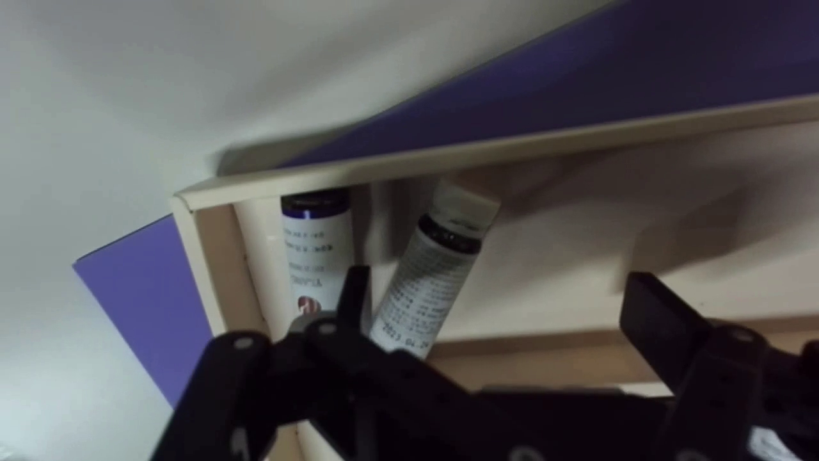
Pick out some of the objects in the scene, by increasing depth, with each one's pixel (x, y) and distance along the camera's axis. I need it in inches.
1. purple sheet: [633, 59], 5.9 in
2. white cylindrical tube: [438, 258], 6.0 in
3. white cylindrical tube: [317, 229], 6.2 in
4. white shallow box: [721, 204], 6.3 in
5. purple sheet: [143, 280], 7.9 in

